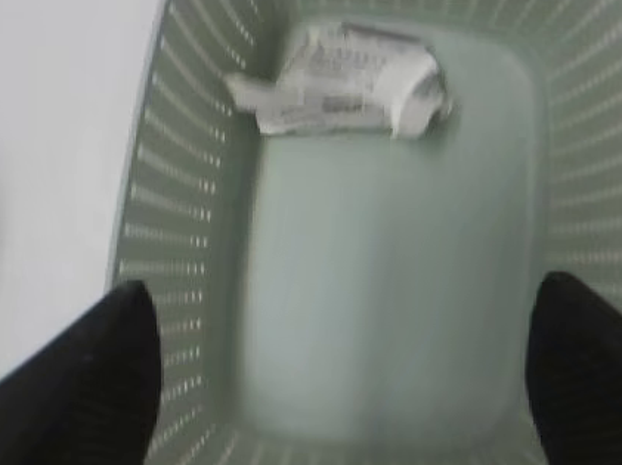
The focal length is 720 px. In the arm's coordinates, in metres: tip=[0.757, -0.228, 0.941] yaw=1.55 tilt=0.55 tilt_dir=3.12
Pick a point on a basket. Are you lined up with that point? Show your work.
Basket: pixel (342, 281)
Going straight down, the gripper lands at: (343, 301)
Offset right in the picture: about 0.000 m
Offset up in the picture: about 0.008 m
Picture right, in the arm's axes = (cos(yaw), sin(yaw)) = (cos(1.55), sin(1.55)) = (0.021, 1.000)
Picture up, in the arm's axes = (-sin(yaw), cos(yaw)) = (-1.000, 0.021)
Move = offset right * picture right + offset up * picture up = 0.000 * (0.021, 1.000) + 0.008 * (-1.000, 0.021) = (-0.008, 0.000) m
Target = tip + move = (0.757, -0.228) + (-0.008, 0.000) = (0.749, -0.228) m
Length of the move = sqrt((-0.008)^2 + 0.000^2) = 0.008 m
Lined up (within 0.02 m)? 0.008 < 0.02, so yes
